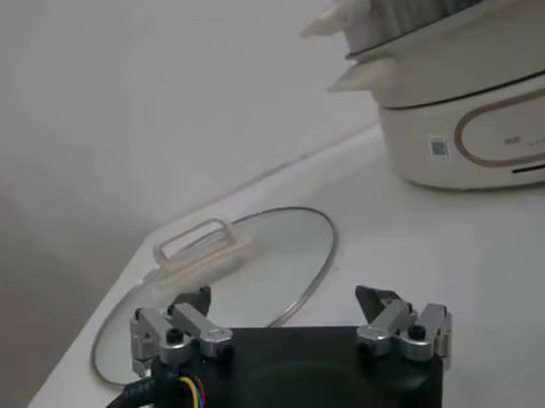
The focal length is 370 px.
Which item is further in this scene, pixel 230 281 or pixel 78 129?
pixel 78 129

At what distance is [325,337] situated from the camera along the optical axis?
16.1 centimetres

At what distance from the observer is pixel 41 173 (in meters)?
0.692

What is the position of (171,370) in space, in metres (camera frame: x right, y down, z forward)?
(-0.041, 0.067, 0.144)

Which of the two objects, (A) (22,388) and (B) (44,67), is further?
(A) (22,388)

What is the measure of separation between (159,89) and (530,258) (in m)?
0.607

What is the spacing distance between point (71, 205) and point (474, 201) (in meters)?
0.703

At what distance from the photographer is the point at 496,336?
0.637ft

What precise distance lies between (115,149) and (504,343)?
0.671 meters

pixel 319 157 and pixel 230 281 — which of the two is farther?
pixel 319 157

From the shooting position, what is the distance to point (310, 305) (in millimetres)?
290

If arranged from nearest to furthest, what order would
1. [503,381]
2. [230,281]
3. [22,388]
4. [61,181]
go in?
[503,381] → [230,281] → [61,181] → [22,388]

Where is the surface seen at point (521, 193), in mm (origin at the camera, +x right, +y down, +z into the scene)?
(198, -8, 291)

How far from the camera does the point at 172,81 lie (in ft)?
2.126

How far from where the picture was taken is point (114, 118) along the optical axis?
0.664 metres

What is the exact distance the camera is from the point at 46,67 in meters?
0.627

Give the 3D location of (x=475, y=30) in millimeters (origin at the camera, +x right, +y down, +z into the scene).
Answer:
(137, -117, 248)

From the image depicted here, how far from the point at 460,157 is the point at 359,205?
0.131 metres

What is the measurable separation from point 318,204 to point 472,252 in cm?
22.9

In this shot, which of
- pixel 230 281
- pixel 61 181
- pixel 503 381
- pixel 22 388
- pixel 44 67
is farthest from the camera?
pixel 22 388

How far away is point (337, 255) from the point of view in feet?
1.103

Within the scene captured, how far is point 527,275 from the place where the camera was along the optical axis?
0.220m

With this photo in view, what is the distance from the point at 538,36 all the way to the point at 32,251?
871 mm
